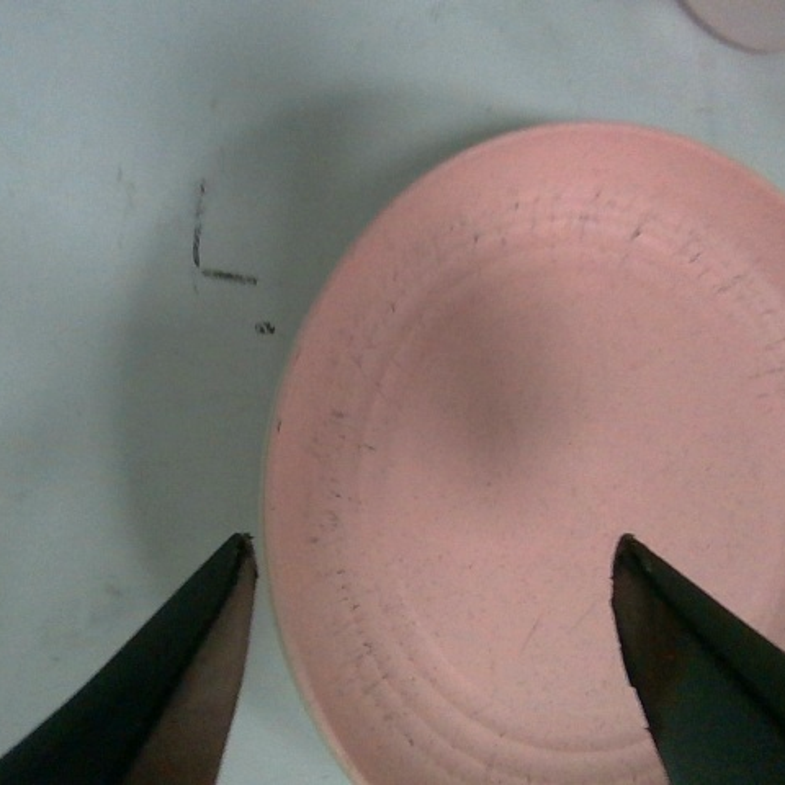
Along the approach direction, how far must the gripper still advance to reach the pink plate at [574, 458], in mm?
94 millimetres

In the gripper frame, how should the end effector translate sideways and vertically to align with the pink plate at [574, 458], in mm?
60 millimetres right; 51 millimetres down

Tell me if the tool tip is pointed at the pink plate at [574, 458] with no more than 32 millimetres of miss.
no

